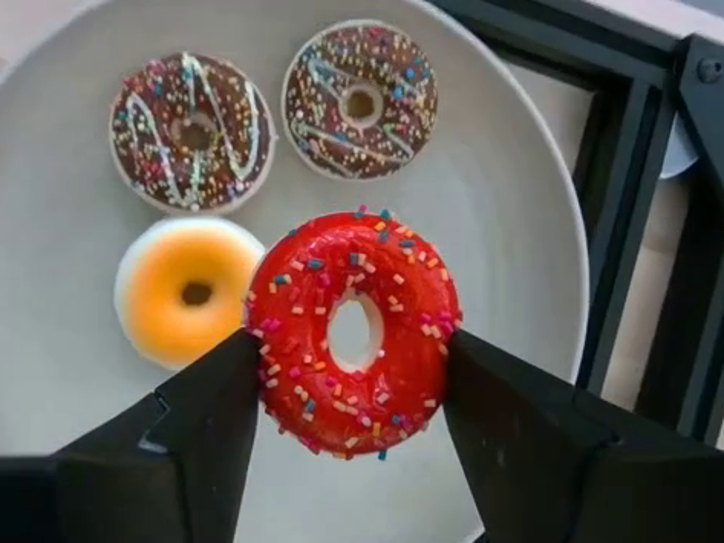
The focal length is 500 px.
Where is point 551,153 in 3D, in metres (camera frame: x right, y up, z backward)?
(0.060, 0.037, -0.163)

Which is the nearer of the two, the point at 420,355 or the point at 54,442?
the point at 420,355

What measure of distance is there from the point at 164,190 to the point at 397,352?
0.09 meters

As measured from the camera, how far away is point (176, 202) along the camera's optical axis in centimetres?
14.4

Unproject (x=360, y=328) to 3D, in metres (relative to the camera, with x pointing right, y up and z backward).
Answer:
(-0.001, -0.019, -0.173)

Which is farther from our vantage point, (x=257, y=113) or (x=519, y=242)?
(x=519, y=242)

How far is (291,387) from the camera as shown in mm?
94

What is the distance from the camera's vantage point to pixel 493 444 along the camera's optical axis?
0.289ft

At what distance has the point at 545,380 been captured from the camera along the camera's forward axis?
84mm

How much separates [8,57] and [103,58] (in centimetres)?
4.1

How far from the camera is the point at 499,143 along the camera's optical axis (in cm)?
16.5

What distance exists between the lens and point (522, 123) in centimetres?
16.2

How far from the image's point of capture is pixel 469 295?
0.583 feet

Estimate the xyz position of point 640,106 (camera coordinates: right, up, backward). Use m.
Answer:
(0.099, 0.059, -0.187)

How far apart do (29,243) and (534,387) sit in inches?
5.75

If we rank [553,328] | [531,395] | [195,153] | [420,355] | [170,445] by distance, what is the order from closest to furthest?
[170,445] → [531,395] → [420,355] → [195,153] → [553,328]

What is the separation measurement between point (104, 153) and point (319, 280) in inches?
3.75

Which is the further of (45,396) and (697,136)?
(697,136)

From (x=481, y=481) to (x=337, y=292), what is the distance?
0.143ft

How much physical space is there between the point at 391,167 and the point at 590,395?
9.9cm

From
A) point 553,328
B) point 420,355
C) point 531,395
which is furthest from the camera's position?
point 553,328

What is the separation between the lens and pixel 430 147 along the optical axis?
16.6 cm

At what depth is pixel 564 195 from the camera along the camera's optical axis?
0.545 ft
